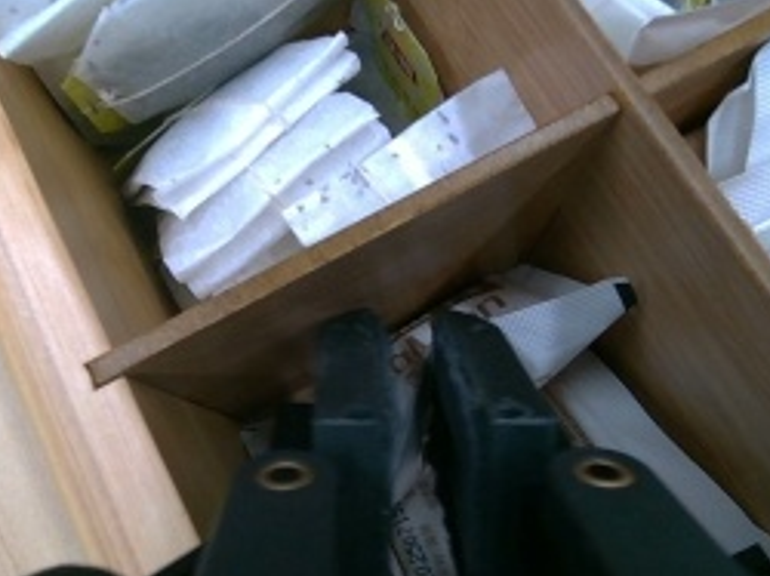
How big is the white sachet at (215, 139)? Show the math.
True size ≈ 4.0 cm
Edges: (149, 197), (338, 34)
Size in pixels = √((338 - 149)² + (197 - 34)²) = 250 px
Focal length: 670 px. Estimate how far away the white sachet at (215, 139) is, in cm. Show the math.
Distance = focal length × true size / size in pixels = 670 × 4.0 / 250 = 10.7 cm
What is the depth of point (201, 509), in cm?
7.8
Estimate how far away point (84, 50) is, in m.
0.10
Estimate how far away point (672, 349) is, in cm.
9.6
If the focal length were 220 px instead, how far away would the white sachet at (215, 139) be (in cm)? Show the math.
Distance = focal length × true size / size in pixels = 220 × 4.0 / 250 = 3.5 cm
